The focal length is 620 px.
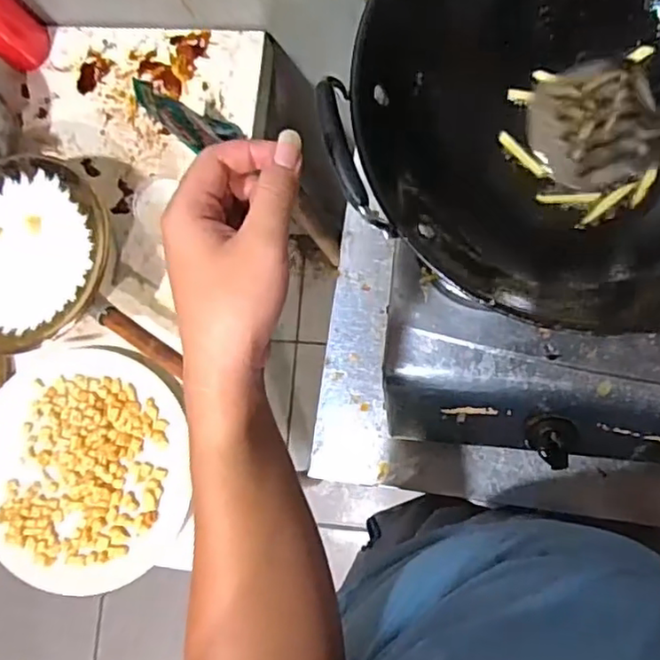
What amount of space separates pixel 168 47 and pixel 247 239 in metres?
0.541

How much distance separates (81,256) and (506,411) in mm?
438

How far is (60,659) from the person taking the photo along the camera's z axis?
4.678 ft

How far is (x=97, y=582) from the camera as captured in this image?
25.71 inches

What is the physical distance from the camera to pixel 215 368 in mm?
322

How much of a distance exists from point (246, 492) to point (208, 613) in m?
0.072

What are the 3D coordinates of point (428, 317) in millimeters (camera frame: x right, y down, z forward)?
(81, -7, 493)

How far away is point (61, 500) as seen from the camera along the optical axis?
0.680 metres

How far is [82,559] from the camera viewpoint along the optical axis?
656 millimetres

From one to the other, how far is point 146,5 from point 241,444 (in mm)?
601

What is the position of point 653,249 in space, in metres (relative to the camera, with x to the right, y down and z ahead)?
(0.234, -0.055, 0.436)

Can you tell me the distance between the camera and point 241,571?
0.333 meters

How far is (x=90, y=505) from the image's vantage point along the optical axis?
66.6 cm

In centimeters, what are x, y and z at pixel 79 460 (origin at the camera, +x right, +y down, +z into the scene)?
(-26.3, 14.5, 67.8)

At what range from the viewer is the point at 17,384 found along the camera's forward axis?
708 mm

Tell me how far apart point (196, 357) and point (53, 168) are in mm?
445

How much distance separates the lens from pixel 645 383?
44.9cm

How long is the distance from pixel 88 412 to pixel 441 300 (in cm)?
41.3
